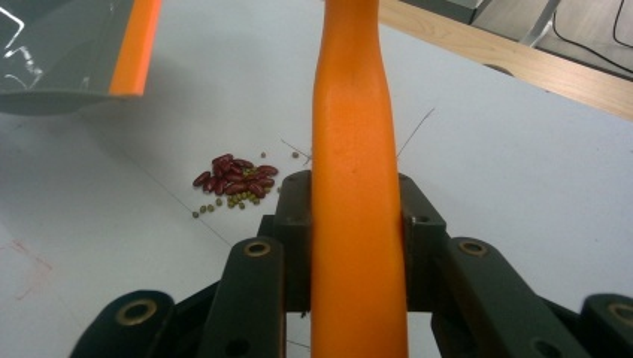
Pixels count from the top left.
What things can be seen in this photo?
In view are a black gripper, an orange handle, a grey dustpan with an orange edge, dark red beans and small green beans on a white tabletop.
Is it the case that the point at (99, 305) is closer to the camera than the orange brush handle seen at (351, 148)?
no
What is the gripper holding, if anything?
The gripper is holding an orange handle.
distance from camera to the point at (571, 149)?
0.265 m.
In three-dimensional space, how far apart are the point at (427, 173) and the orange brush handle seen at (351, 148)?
roughly 0.179 m
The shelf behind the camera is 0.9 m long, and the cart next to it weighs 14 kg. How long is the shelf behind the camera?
The shelf behind the camera is 0.9 m long.
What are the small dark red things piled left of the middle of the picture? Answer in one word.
Beans
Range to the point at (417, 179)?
The camera is 0.250 m from the point at (417, 179).
